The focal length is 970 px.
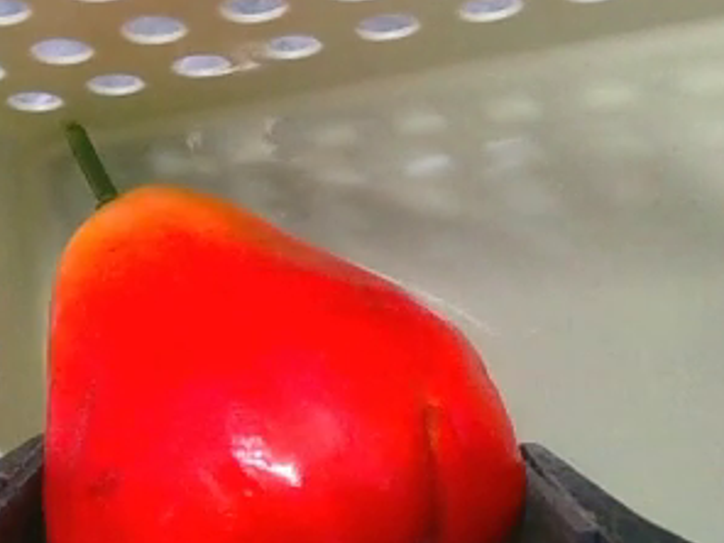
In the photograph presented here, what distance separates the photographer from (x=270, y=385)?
10.1 cm

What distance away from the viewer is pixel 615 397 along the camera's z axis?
14.9 cm

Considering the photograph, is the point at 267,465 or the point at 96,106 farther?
the point at 96,106

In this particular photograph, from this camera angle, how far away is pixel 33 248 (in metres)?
0.173

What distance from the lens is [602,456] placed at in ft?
0.488

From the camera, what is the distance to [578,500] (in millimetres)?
100

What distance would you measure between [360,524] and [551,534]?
2.1 cm

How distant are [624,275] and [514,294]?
0.056 ft

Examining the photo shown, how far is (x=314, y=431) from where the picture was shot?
3.86 inches

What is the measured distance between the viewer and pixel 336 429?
0.324ft

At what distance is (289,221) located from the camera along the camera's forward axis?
16.6 cm

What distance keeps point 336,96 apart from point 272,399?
7.4 centimetres

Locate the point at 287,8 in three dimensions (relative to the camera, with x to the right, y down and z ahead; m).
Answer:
(-0.010, -0.035, 0.130)

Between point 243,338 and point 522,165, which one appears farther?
point 522,165

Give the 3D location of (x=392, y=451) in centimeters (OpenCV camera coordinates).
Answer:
(0.3, 1.9, 10.0)

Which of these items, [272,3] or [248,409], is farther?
[272,3]

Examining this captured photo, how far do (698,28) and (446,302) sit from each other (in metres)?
0.056

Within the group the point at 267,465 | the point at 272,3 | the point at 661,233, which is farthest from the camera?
the point at 661,233

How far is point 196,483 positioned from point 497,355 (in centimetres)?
7.1

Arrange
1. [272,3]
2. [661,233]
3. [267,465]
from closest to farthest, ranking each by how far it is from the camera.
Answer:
[267,465], [272,3], [661,233]

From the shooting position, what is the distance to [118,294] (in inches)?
4.41

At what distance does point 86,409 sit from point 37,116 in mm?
71

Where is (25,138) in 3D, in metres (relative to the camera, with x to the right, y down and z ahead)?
(-0.058, -0.023, 0.167)
